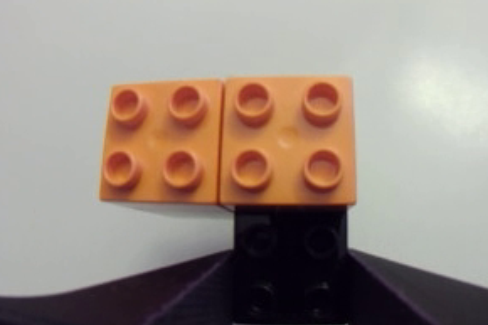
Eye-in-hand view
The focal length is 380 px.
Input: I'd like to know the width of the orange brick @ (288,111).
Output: 3.1 centimeters
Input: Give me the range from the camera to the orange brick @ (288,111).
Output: 9.0 centimeters
